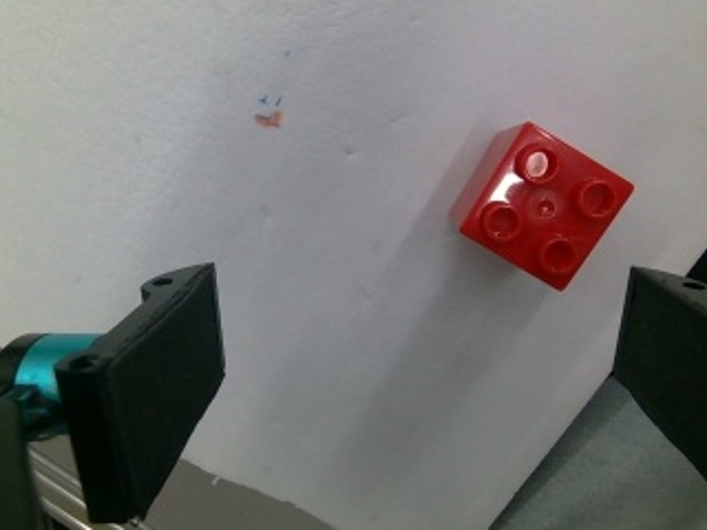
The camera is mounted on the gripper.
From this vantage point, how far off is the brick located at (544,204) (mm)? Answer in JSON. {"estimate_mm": 116}
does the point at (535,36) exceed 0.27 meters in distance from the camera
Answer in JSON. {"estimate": false}
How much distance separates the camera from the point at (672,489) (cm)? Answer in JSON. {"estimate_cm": 16.6}
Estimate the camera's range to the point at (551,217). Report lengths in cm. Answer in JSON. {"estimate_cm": 11.6}
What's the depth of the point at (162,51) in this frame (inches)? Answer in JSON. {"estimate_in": 6.4}
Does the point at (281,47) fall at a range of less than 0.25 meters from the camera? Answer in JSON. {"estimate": true}
